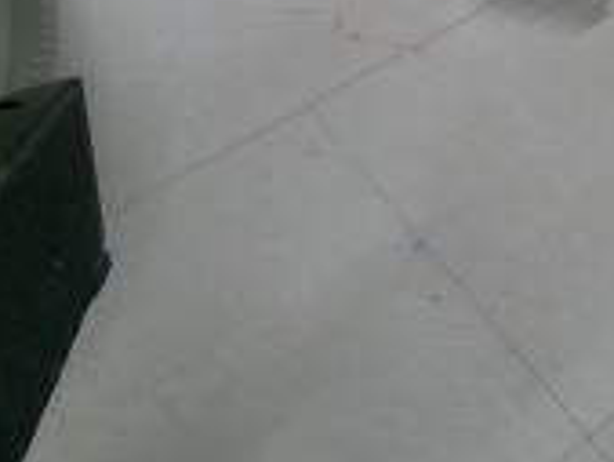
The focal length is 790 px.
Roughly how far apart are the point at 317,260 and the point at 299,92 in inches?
1.71

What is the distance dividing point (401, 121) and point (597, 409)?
7.5 centimetres

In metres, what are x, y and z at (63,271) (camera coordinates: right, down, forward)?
(-0.028, 0.005, 0.094)

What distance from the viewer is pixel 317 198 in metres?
0.172

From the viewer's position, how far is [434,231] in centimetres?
16.8

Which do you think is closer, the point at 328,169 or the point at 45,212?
the point at 45,212

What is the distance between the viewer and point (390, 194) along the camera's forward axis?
17.2cm

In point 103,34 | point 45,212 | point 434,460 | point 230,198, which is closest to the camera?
point 45,212

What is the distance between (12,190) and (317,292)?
0.087 metres

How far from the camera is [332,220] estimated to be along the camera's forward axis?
0.555 ft

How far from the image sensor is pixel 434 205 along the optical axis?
0.561 feet

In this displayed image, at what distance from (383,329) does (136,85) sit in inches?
3.19

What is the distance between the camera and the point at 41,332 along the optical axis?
87 millimetres

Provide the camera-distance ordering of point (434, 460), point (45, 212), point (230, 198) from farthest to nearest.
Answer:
point (230, 198) → point (434, 460) → point (45, 212)

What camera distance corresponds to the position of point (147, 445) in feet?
0.482

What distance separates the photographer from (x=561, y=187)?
0.174m

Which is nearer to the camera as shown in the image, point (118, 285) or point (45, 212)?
point (45, 212)

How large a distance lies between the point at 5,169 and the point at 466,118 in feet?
0.402

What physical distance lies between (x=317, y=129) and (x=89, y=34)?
0.201 ft

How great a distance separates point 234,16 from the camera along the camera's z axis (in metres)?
0.195

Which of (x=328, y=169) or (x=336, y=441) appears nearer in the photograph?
(x=336, y=441)

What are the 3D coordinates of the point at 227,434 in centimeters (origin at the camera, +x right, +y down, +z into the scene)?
(-1.5, 3.8, 14.8)

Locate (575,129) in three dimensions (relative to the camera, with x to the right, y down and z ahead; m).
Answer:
(0.063, -0.024, 0.181)
